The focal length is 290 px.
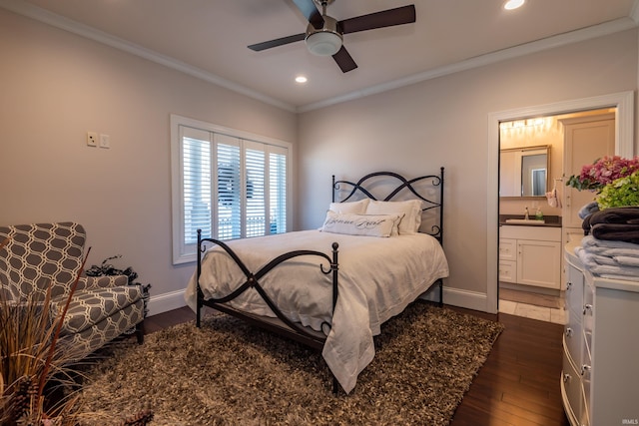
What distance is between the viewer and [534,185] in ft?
14.3

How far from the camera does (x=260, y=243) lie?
2.59 meters

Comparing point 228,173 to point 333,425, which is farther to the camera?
point 228,173

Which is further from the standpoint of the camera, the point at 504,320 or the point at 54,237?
the point at 504,320

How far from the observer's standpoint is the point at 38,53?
7.80ft

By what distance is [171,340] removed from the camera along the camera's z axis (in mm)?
2438

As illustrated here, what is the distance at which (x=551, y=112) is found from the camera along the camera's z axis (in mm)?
2779

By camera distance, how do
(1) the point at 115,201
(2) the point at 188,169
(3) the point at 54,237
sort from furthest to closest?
(2) the point at 188,169, (1) the point at 115,201, (3) the point at 54,237

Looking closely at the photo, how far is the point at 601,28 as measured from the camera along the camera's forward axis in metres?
2.53

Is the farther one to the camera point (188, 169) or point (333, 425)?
point (188, 169)

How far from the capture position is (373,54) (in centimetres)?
303

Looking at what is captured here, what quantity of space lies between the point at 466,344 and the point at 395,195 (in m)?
1.89

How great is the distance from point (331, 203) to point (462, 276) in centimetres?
195

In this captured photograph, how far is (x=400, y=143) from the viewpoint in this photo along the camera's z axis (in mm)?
3719

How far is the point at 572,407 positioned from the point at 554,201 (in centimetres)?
350

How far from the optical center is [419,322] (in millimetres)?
2830

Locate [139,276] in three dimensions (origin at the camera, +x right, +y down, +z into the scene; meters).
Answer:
(-1.86, 0.66, 2.99)

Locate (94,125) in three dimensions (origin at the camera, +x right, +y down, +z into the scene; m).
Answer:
(-2.09, -0.82, 2.68)

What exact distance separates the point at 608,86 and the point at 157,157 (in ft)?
14.3

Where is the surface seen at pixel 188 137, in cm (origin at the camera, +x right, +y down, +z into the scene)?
(-153, -88, 336)

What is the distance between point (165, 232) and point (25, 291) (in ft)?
4.06

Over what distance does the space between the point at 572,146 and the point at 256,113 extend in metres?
4.20

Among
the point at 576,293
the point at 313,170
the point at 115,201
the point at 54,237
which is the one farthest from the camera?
the point at 313,170
